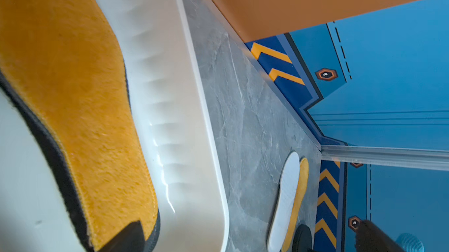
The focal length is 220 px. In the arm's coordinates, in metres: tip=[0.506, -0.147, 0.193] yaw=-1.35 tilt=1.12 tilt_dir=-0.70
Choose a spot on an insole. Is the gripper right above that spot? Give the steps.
Insole: pixel (52, 53)
Going straight down, the gripper lands at: (95, 190)
Offset right in the picture ≈ -0.031 m
Offset up in the picture ≈ 0.091 m
Picture right, in the arm's axes = (cos(yaw), sin(yaw)) = (cos(-1.35), sin(-1.35)) = (0.219, -0.976)
Picture up, in the arm's axes = (-sin(yaw), cos(yaw)) = (0.976, 0.219)
Move = offset right * picture right + offset up * picture up = -0.031 * (0.219, -0.976) + 0.091 * (0.976, 0.219) = (0.082, 0.050) m
New position = tip + move = (0.506, -0.147) + (0.082, 0.050) = (0.588, -0.097) m
Length of the move = sqrt(0.082^2 + 0.050^2) = 0.096 m
Lined up (within 0.02 m)? 0.096 >= 0.02, so no
